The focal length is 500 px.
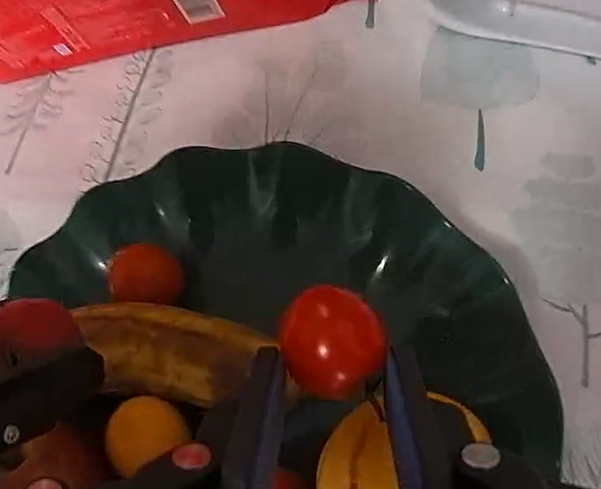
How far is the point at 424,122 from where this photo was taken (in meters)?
0.209

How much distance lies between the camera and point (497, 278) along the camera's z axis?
0.489ft

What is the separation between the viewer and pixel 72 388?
0.119 metres

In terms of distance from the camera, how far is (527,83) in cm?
20.5

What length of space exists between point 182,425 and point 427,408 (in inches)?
3.54

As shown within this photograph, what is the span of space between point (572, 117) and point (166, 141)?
7.68 inches

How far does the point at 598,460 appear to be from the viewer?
5.53 inches

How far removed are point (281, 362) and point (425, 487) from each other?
51 mm

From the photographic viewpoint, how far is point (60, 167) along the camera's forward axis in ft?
0.825

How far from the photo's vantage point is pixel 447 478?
2.91 inches

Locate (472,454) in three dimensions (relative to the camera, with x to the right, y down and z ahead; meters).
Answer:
(0.029, 0.037, 0.076)

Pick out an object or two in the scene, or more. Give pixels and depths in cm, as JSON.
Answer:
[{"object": "red tomato", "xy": [332, 340], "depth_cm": 11.0}]

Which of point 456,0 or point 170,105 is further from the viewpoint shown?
point 170,105

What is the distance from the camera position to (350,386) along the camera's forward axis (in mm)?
111

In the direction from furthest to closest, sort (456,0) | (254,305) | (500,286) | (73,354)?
(456,0) → (254,305) → (500,286) → (73,354)

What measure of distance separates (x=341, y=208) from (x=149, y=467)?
0.399 ft

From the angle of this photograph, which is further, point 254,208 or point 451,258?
point 254,208

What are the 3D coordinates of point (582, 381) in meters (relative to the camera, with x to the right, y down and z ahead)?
(0.101, 0.050, 0.153)
